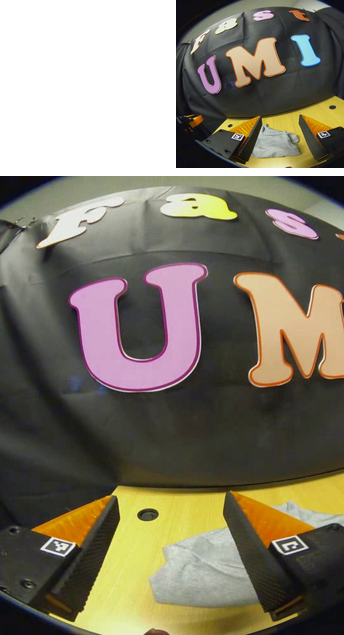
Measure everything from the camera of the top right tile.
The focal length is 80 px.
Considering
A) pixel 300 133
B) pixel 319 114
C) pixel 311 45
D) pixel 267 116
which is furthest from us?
pixel 267 116

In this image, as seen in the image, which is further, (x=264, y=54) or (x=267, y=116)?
(x=267, y=116)

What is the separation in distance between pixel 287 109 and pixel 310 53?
489mm

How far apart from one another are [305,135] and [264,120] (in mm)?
524

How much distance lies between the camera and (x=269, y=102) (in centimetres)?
50.5

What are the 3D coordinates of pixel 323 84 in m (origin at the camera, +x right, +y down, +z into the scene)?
(0.449, -0.002, 0.395)

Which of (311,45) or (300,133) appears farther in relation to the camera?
(311,45)

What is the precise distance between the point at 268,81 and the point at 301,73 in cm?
22.2

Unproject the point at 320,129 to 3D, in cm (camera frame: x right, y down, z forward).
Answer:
(7.2, 6.9, 5.5)

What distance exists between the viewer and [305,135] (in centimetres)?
6.8

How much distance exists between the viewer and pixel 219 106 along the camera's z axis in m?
0.586

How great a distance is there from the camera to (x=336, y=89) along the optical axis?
381 millimetres

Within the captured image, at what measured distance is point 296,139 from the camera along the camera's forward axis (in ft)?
0.737

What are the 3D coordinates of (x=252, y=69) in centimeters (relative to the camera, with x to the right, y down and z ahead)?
(-5.0, -10.1, 47.3)

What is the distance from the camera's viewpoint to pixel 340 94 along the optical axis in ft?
1.213

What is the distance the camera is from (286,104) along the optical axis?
481mm

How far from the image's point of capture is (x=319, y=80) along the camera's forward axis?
40.0cm

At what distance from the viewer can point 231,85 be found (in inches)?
20.61

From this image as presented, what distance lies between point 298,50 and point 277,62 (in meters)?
0.175

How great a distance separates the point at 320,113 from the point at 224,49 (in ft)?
2.874

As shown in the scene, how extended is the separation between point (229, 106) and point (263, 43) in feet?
1.980

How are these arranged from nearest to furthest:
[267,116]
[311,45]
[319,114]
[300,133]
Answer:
[300,133] < [319,114] < [311,45] < [267,116]

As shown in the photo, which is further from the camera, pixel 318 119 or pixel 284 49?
pixel 284 49
